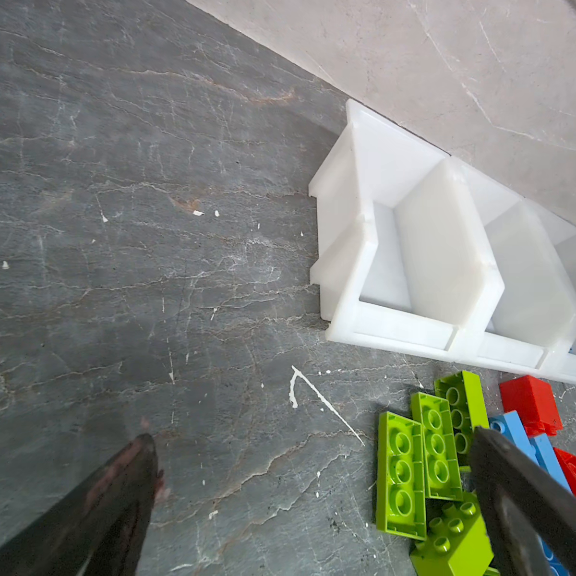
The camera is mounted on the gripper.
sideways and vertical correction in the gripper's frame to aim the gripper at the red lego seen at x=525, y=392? To center the red lego seen at x=525, y=392 on the tool axis, the gripper moves 19.0 centimetres right and 13.6 centimetres down.
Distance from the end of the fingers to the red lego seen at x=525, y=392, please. Around 28.0 centimetres to the red lego seen at x=525, y=392.
